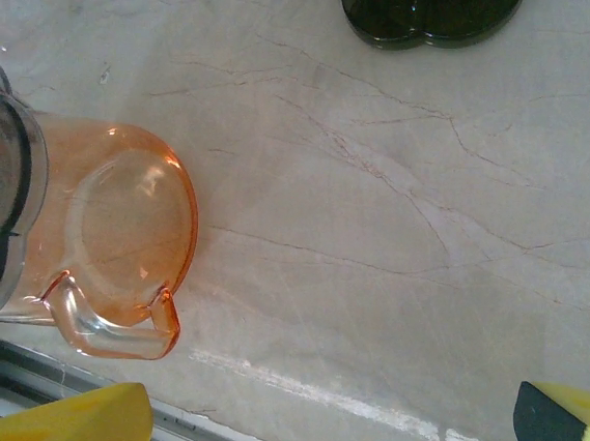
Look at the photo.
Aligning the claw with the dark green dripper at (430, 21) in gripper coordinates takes 4 cm to the right and 8 cm up.
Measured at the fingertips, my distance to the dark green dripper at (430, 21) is 15 cm.
